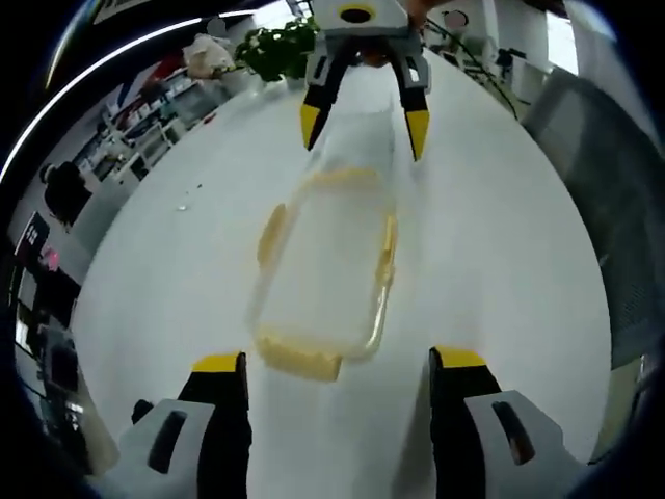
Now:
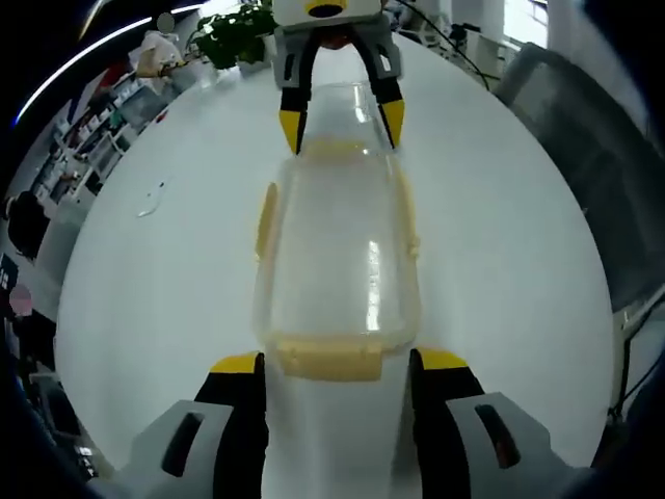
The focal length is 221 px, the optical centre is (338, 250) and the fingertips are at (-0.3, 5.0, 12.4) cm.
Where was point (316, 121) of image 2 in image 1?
[339, 143]
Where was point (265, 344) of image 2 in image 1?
[254, 340]
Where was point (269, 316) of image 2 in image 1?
[258, 317]
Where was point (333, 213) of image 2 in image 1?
[334, 234]
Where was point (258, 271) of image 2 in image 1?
[258, 277]
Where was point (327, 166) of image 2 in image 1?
[338, 192]
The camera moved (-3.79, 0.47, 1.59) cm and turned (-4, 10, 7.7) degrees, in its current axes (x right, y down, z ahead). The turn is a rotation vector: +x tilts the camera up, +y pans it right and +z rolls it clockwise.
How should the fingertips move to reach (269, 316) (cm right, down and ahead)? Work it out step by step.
Same point in image 1: (258, 317)
Lens distortion: small
Without the rotation = (258, 317) rotated by (4, -10, -7.7) degrees = (223, 318)
Shift in x = 223 - 269 = -46 px
Pixels from centre = 223 - 338 = -115 px
Depth = (focal length × move right - pixels from centre × move ahead) / shift = (221 × (-3.79) - (-115) × 1.59) / (-46) = (-837.59 - (-182.85)) / (-46) = -654.74 / (-46) = 14.2 cm
Right of the camera ≈ -4.7 cm
Down from the camera ≈ 4.6 cm
From the fingertips = (right, down, depth) - fingertips = (-4.7, 4.6, 14.2) - (-0.3, 5.0, 12.4) = (-4.4, -0.4, 1.8) cm
Would the fingertips close on that exact spot? no
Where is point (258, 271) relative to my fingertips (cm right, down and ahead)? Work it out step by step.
Same point in image 1: (258, 277)
Lens distortion: small
Without the rotation = (258, 277) rotated by (4, -10, -7.7) degrees = (216, 277)
Shift in x = 216 - 258 = -42 px
Pixels from centre = 216 - 338 = -122 px
Depth = (focal length × move right - pixels from centre × move ahead) / shift = (221 × (-3.79) - (-122) × 1.59) / (-42) = (-837.59 - (-193.98)) / (-42) = -643.61 / (-42) = 15.3 cm
Right of the camera ≈ -5.8 cm
Down from the camera ≈ 1.6 cm
From the fingertips = (right, down, depth) - fingertips = (-5.8, 1.6, 15.3) - (-0.3, 5.0, 12.4) = (-5.5, -3.4, 2.9) cm
Would the fingertips close on that exact spot? no
